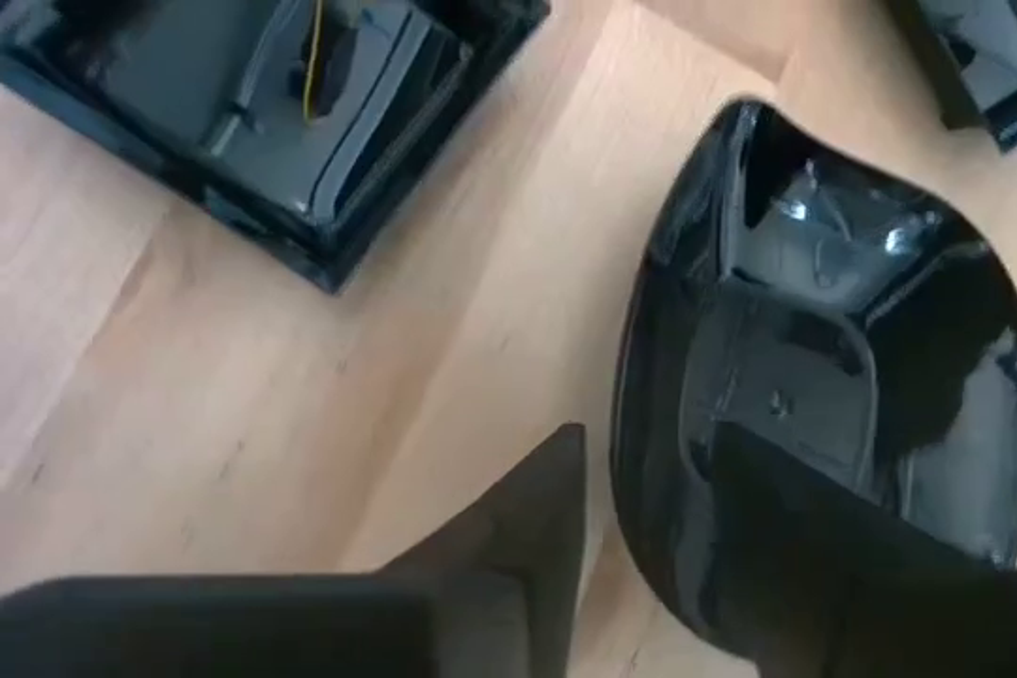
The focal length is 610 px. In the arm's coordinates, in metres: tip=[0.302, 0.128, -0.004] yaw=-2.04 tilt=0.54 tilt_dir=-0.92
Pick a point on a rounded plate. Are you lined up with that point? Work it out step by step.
Rounded plate: pixel (829, 379)
Where the gripper would land: (656, 449)
Offset right in the image ≈ 0.025 m
Offset up in the image ≈ 0.013 m
Image right, in the arm's axes = (cos(yaw), sin(yaw)) = (cos(-2.04), sin(-2.04)) = (-0.452, -0.892)
Image up, in the arm's axes = (-sin(yaw), cos(yaw)) = (0.892, -0.452)
Move = offset right × image right + offset up × image up = 0.025 × (-0.452, -0.892) + 0.013 × (0.892, -0.452) = (0.000, -0.028) m
New position = tip + move = (0.302, 0.128) + (0.000, -0.028) = (0.302, 0.100) m
Length of the move = √(0.000² + (-0.028)²) = 0.028 m
Lined up (within 0.02 m)? 0.028 ≥ 0.02, so no
